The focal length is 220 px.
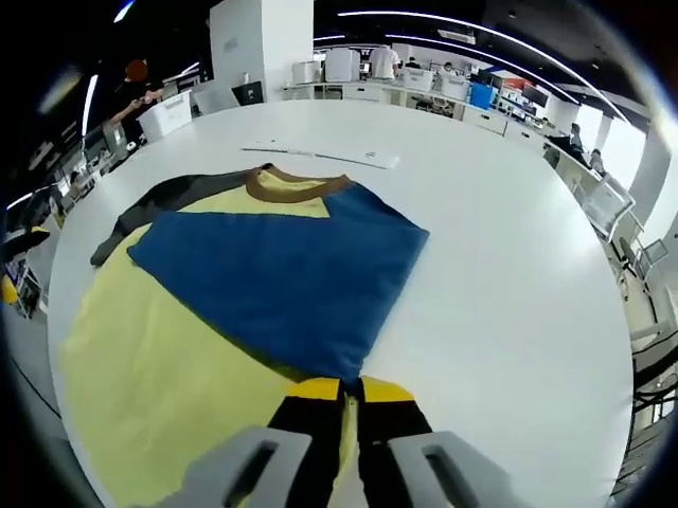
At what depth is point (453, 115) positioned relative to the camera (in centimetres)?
305.9

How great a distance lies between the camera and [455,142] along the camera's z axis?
394 mm

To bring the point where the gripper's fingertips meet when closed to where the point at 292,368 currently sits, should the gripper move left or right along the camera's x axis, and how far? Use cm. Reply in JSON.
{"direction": "left", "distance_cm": 4.3}

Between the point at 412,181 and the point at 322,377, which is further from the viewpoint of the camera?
the point at 412,181

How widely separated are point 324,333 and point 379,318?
3.5 cm

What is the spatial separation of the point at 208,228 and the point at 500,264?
0.951 ft

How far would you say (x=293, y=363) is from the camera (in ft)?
0.379

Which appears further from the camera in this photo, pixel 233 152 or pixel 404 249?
pixel 233 152

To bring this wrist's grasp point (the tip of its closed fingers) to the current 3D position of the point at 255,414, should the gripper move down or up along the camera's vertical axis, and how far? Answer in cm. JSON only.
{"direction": "down", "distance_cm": 2.7}

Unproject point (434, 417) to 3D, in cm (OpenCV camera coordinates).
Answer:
(5.0, 8.4, 10.2)

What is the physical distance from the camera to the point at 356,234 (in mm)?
178

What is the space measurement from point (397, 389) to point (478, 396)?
0.067 meters

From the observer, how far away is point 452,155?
1.105ft

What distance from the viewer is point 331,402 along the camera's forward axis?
0.079 m

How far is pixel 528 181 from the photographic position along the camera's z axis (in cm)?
31.4

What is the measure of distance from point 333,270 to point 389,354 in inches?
2.66

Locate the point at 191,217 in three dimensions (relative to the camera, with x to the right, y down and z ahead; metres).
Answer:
(-0.183, -0.064, 0.208)

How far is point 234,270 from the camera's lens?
0.514 ft

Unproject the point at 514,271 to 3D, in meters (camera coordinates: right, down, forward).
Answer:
(0.158, -0.001, 0.169)

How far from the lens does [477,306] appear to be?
0.148 metres

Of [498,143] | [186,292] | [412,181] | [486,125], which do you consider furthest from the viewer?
[486,125]

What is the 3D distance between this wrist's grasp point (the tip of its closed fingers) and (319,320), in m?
0.039

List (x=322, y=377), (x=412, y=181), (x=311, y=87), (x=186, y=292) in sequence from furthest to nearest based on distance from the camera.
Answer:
1. (x=311, y=87)
2. (x=412, y=181)
3. (x=186, y=292)
4. (x=322, y=377)

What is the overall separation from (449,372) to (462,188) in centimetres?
23.9

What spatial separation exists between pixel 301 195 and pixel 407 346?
0.597 ft

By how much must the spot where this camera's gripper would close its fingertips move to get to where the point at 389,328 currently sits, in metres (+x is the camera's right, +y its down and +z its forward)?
(0.015, -0.019, 0.011)

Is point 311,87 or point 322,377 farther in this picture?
point 311,87
